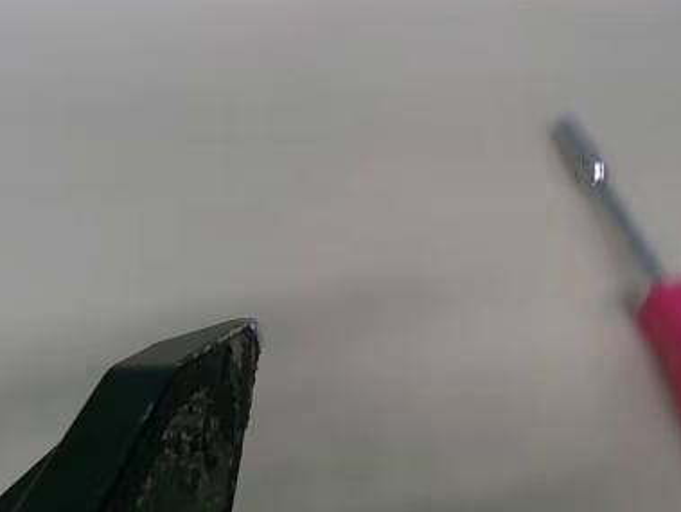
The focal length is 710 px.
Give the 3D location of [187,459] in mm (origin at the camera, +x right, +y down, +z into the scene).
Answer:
(-16, 22, 77)

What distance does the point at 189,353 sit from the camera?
3.24 inches

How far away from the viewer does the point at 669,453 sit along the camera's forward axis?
0.484ft

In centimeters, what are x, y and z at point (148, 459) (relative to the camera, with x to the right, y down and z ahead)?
(-1.8, 1.9, 6.8)

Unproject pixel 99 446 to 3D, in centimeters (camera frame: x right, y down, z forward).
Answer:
(-2.2, 1.7, 6.7)

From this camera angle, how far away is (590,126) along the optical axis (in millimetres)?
245

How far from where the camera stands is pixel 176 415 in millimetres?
75

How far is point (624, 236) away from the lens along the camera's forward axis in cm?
20.3

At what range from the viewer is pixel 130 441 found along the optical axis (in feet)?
0.220

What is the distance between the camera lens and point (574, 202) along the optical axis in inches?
8.45

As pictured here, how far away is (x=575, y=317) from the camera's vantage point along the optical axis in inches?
7.08

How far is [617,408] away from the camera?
0.517ft
